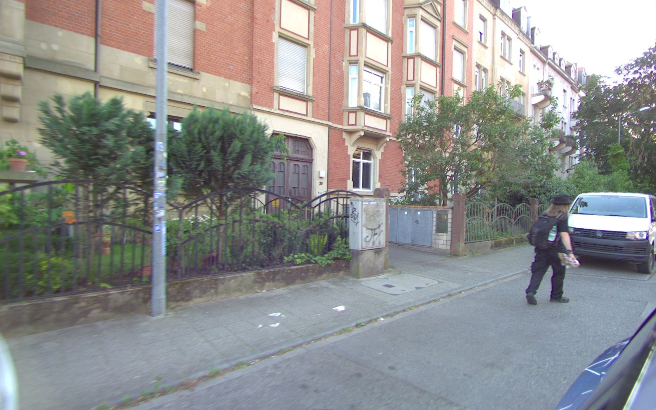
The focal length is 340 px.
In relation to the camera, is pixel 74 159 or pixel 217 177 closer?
pixel 74 159

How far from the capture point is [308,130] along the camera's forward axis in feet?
44.3

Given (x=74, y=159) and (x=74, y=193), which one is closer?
(x=74, y=159)

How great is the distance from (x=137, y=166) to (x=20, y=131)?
5791mm

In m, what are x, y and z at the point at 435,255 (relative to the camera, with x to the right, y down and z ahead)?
(3.05, 1.44, 9.24)

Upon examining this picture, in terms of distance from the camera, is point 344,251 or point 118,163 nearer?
point 118,163

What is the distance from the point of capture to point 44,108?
4.14m

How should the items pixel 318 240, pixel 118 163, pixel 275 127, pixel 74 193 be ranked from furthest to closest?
pixel 275 127
pixel 318 240
pixel 74 193
pixel 118 163

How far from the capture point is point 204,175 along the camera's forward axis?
530 cm

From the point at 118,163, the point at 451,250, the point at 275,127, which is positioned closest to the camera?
the point at 118,163

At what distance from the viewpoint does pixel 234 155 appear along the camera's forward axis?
205 inches

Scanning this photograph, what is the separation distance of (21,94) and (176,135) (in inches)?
215

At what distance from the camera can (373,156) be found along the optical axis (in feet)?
54.5

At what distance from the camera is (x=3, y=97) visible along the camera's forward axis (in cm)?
726

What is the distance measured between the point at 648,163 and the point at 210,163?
119 feet

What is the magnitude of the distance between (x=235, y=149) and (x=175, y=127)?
1060 mm

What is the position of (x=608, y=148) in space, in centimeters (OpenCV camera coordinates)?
(2650, -473, 3155)

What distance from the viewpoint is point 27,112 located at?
7868 mm

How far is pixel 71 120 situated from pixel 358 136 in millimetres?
12085

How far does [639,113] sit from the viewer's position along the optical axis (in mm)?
26163

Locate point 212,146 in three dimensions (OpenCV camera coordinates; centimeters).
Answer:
(-160, -75, 487)

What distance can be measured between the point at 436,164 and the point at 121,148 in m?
8.46

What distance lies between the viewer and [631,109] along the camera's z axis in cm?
2724
